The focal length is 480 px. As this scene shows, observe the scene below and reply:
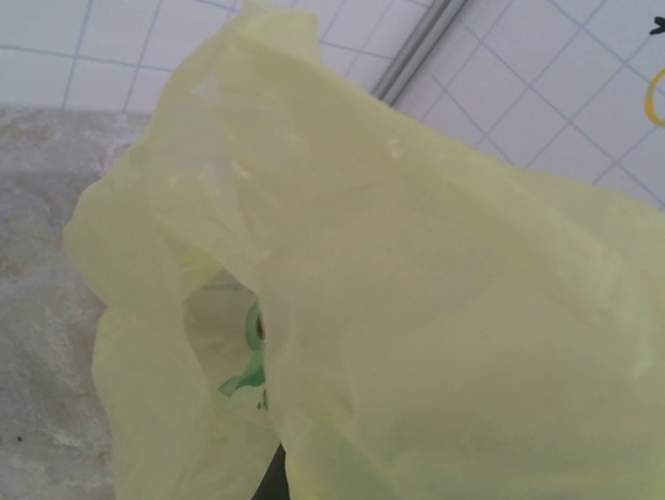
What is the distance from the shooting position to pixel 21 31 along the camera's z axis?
15.04 inches

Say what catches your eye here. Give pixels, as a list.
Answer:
- plastic bag [454,329]

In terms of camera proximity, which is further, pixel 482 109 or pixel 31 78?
pixel 482 109

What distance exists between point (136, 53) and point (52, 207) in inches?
7.51

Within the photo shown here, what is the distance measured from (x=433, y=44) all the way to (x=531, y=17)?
129mm

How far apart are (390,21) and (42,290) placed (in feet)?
1.768

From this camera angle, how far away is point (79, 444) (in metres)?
0.258

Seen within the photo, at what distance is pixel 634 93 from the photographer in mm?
550

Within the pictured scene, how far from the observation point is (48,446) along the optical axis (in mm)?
250

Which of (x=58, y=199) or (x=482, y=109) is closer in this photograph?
(x=58, y=199)

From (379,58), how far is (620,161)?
33.9 cm

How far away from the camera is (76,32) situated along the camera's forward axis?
0.409 m

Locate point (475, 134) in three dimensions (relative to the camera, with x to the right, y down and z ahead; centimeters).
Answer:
(19.8, -16.0, 67.4)

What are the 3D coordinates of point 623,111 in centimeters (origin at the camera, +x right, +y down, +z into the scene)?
(33.4, -15.9, 55.9)

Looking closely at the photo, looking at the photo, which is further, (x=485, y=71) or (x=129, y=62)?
(x=485, y=71)

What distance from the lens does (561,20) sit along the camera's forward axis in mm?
587

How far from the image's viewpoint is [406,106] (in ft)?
2.418

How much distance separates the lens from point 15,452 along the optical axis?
240mm
